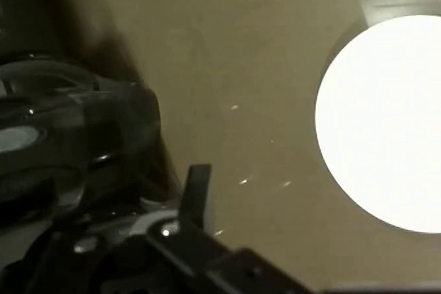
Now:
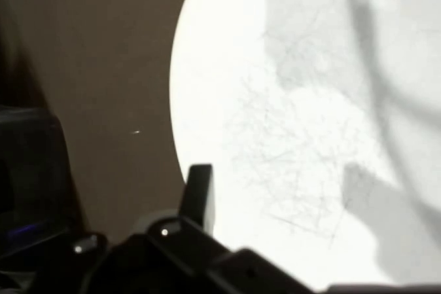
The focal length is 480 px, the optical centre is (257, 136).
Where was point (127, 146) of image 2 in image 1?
[241, 119]
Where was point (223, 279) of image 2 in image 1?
on the gripper
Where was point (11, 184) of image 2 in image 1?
[121, 141]
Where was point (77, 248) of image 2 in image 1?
on the gripper
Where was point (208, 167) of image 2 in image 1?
on the gripper
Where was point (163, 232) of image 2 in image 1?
on the gripper
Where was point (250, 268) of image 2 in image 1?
on the gripper
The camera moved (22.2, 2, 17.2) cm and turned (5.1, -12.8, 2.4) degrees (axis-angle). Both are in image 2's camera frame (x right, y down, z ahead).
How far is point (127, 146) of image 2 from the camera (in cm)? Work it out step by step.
In image 1: (241, 119)
Lens distortion: small
Corrected for the turn = (241, 119) rotated by (-5.1, 12.8, -2.4) degrees = (350, 160)
Disparity in x = 350 - 127 = 223 px
Pixels from centre = 350 - 257 = 93 px
Depth = (focal length * move right - pixels from centre * move ahead) / disparity = (480 * 22.2 - 93 * 17.2) / 223 = (10656 - 1599.6) / 223 = 9056.4 / 223 = 40.6 cm
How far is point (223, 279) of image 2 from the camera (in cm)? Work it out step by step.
In image 1: it moves with the camera, so can't triangulate
Depth: about 9.0 cm
